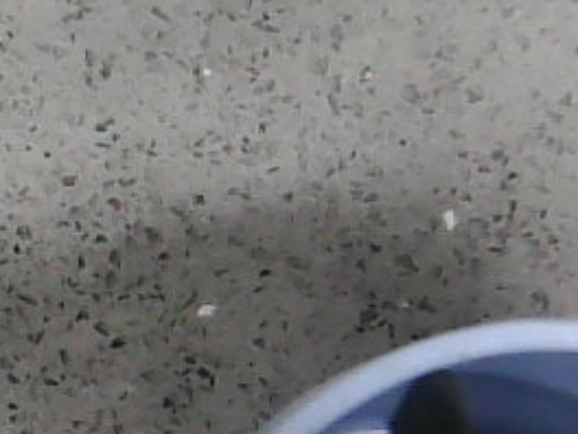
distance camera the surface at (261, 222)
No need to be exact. 0.21 m
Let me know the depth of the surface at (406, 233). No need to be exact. 0.21 m
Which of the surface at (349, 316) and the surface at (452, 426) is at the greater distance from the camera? the surface at (349, 316)
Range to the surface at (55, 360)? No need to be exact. 0.21 m
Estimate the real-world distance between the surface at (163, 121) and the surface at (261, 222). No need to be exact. 0.03 m
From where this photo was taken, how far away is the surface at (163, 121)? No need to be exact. 0.21 m
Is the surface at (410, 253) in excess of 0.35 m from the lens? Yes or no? no
